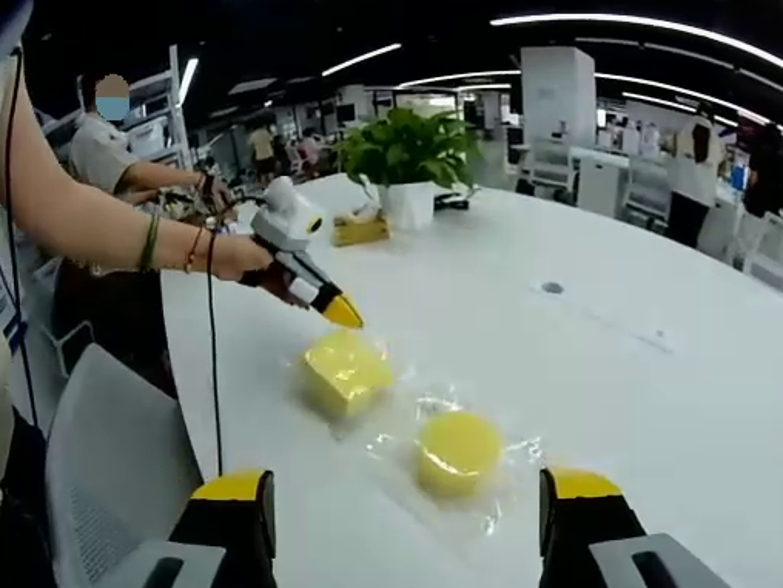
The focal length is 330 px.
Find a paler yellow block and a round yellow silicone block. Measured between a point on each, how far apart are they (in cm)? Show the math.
Paler yellow block: pixel (347, 371), depth ≈ 36.3 cm
Round yellow silicone block: pixel (460, 445), depth ≈ 27.2 cm
Gap in the image plane ≈ 12.6 cm
Depth gap = 36.3 - 27.2 = 9.1 cm
Straight-line distance = sqrt(gap in the image plane^2 + depth gap^2) = sqrt(12.6^2 + 9.1^2) = 15.5 cm
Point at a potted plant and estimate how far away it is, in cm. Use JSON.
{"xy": [406, 152], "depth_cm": 67.1}
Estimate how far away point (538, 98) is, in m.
3.919
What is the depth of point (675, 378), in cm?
33.2
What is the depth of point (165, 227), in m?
0.302
